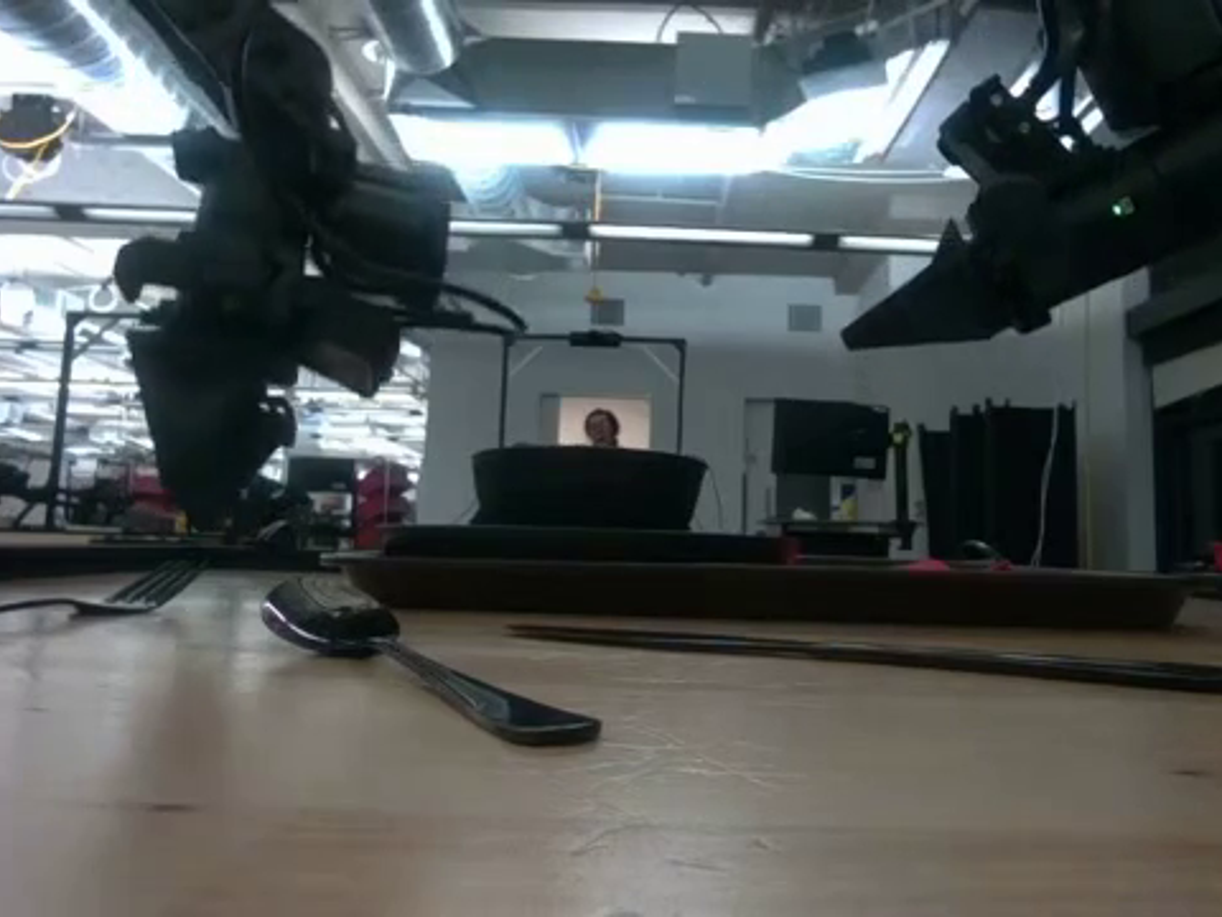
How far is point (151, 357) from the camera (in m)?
0.380
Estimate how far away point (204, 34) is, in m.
0.439
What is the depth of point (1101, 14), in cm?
38.5
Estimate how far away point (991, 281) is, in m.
0.390
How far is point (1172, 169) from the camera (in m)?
0.372
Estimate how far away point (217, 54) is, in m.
0.440
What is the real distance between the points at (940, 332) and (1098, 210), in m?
0.086
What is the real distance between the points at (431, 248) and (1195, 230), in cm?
39.1
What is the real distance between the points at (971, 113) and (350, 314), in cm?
32.7
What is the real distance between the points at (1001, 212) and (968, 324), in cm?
8.2
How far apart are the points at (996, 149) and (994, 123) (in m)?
0.018
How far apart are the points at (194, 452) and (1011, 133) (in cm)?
40.0
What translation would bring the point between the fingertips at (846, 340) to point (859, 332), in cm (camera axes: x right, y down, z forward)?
0.5, -0.3, -0.9
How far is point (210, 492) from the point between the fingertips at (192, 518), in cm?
2.9
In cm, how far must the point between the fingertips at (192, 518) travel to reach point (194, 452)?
3.8
